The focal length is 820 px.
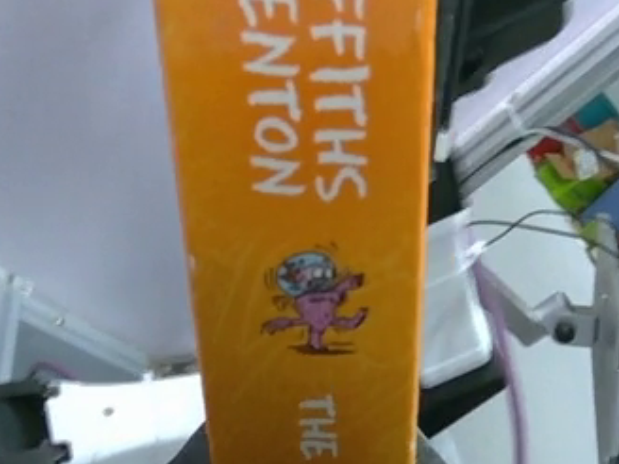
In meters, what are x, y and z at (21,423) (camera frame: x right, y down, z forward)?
(-0.179, 0.119, 0.501)

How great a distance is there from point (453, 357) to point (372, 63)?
465 mm

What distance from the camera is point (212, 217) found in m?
0.075

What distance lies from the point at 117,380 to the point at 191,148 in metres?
0.781

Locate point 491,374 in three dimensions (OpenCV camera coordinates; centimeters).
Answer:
(12.4, 9.7, 54.5)

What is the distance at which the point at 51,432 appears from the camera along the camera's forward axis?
1.636 feet

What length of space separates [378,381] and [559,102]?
70.3cm

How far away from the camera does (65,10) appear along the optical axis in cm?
62.9

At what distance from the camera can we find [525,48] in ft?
1.200

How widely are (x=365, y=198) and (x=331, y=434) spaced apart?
0.026 metres

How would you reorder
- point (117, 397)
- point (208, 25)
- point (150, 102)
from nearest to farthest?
point (208, 25)
point (117, 397)
point (150, 102)

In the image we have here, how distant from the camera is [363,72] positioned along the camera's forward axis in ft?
0.228

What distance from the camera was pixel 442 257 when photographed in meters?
0.449

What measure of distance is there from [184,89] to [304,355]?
1.10 inches

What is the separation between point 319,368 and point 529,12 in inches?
11.56

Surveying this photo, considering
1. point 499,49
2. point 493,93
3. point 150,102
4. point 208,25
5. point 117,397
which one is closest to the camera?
point 208,25

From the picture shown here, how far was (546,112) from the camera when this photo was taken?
2.434ft

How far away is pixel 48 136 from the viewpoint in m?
0.696

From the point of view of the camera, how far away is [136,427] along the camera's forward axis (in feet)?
1.691

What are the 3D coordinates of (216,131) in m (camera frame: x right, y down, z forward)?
(-0.008, -0.008, 0.071)

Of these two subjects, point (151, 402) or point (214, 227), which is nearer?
point (214, 227)

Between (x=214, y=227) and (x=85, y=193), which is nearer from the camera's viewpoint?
(x=214, y=227)

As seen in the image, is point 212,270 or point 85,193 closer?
point 212,270
